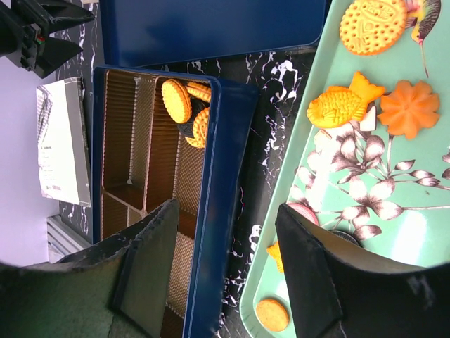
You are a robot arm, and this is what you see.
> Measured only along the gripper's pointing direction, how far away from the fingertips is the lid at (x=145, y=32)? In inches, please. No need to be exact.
approx. 13 in
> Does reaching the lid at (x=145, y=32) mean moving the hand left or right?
left
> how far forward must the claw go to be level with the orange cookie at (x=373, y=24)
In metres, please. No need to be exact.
approx. 0.14 m
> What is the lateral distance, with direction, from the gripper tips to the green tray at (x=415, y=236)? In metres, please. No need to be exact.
right 0.16 m
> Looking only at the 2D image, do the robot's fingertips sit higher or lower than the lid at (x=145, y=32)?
lower
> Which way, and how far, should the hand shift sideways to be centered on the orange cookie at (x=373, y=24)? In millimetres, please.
right 117 mm
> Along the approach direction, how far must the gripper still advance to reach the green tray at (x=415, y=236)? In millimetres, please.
approx. 26 mm
